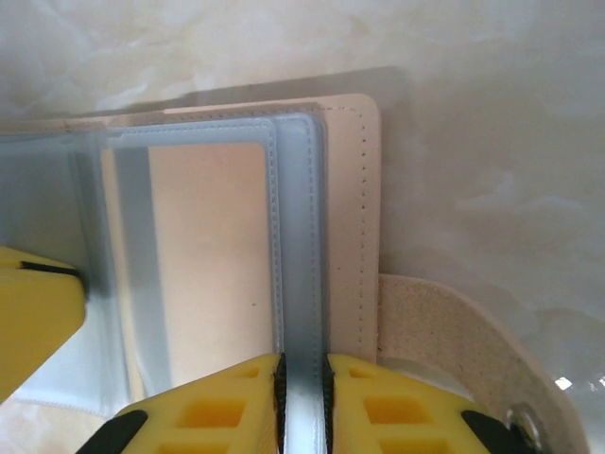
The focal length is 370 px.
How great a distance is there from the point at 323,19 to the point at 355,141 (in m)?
0.03

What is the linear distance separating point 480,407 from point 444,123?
0.06 m

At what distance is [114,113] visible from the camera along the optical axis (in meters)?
0.11

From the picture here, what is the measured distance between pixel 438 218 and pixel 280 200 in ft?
0.12

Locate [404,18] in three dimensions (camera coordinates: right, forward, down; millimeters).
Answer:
(23, 82, -47)

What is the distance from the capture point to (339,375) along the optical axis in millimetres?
77

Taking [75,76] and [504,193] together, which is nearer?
[504,193]

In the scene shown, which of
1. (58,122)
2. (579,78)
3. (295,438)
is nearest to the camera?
(579,78)

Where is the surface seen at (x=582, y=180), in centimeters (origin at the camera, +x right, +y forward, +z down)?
(5.8, 7.6, -1.1)

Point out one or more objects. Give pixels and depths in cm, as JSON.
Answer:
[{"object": "card holder", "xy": [354, 218], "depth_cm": 8.6}]

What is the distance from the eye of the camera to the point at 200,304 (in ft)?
0.34

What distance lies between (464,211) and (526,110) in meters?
0.02

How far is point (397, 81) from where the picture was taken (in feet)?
0.28

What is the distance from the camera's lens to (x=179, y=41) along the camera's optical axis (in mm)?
102

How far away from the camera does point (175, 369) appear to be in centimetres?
11.0

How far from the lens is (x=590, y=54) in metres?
0.07

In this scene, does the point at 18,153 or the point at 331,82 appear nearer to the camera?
the point at 331,82

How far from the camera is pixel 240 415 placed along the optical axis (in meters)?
0.07
